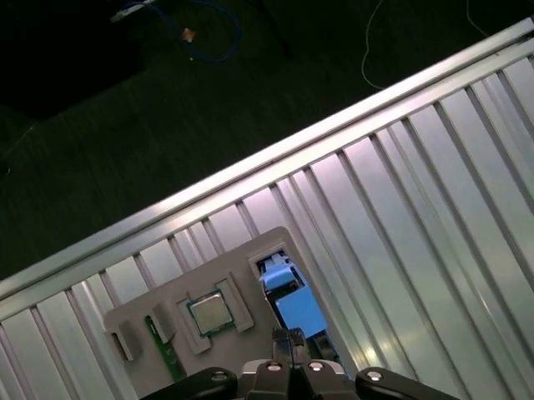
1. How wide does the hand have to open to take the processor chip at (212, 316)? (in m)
0.033 meters.
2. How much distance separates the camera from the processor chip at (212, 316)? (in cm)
31.7 centimeters.
